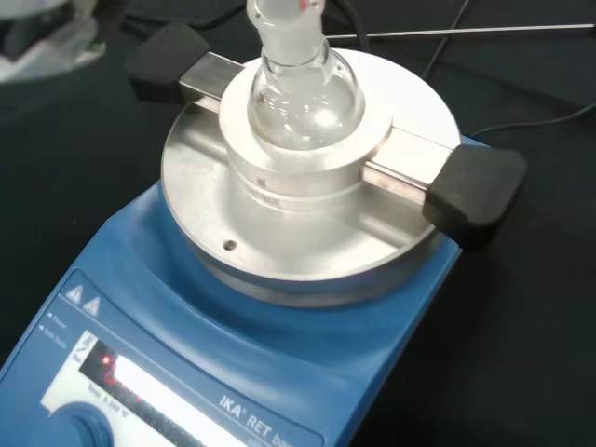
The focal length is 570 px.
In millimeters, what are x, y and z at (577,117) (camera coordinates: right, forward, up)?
(184, 382, 71)

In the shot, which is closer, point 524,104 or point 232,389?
point 232,389

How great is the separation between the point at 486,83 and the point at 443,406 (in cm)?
23.7

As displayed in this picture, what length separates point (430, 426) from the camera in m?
0.28

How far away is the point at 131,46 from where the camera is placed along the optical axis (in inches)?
18.98

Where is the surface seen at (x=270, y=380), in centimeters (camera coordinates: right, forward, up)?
(-1.3, 24.8, -6.8)

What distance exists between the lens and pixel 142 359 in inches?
10.30

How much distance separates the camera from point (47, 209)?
39.1 centimetres

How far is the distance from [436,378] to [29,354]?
20.3cm

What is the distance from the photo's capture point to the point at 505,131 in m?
0.38

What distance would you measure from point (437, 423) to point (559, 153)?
0.19 meters

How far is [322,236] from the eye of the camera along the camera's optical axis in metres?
0.24

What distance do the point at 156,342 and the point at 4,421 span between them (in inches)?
3.34

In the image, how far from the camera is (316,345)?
0.25 m

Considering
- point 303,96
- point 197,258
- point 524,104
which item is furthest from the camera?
point 524,104

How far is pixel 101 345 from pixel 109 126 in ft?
0.70

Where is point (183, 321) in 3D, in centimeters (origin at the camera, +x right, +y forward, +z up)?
(-5.4, 26.4, -4.5)

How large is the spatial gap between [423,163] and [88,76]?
0.33m

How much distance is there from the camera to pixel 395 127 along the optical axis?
0.808ft

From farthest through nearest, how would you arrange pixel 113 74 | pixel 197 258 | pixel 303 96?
pixel 113 74, pixel 197 258, pixel 303 96

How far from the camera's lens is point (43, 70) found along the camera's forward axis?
17.99 inches

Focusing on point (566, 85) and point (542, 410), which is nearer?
point (542, 410)

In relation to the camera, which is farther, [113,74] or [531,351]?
[113,74]
